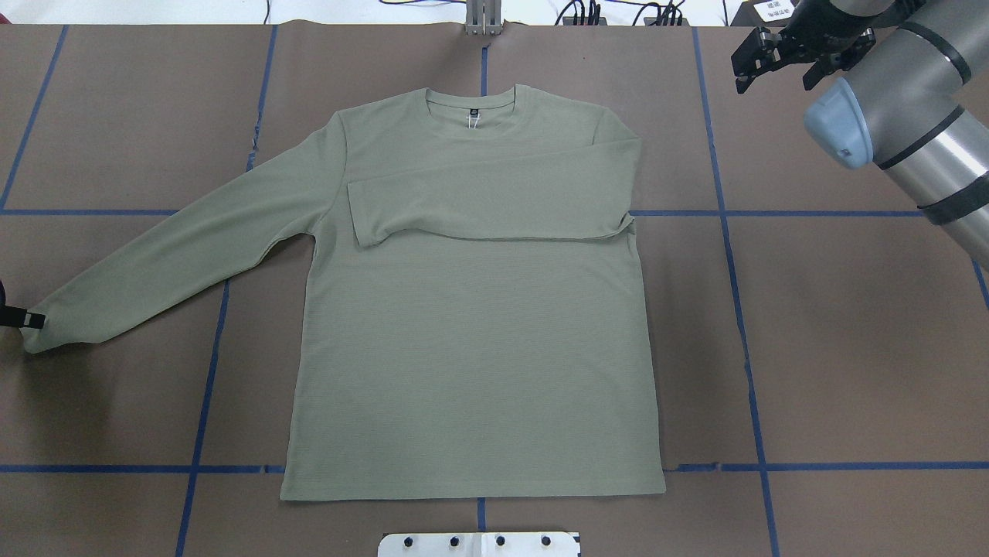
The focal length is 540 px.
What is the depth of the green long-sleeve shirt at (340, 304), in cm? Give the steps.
Opposite edges: (335, 110), (344, 499)
Real size ≈ 63.3 cm
Size in the image = √((344 - 335)² + (499 - 110)²) = 389 px
Distance from the camera = focal length · real size / size in the image = 540 · 63.3 / 389 = 87.9 cm
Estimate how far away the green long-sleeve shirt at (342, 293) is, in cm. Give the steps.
Opposite edges: (41, 300), (644, 286)
Real size ≈ 93.0 cm
Size in the image = √((644 - 41)² + (300 - 286)²) = 603 px
Distance from the camera = focal length · real size / size in the image = 540 · 93.0 / 603 = 83.3 cm
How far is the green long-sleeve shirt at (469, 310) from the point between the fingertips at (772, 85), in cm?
52.5
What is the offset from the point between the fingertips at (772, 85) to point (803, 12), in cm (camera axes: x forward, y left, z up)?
-13.4, 3.5, 3.1
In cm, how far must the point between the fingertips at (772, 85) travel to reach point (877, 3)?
18.9
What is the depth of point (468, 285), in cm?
84.9
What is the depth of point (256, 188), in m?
0.901
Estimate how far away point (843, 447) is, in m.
0.770
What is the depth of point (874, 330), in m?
0.828
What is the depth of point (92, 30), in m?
1.027
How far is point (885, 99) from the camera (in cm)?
46.5
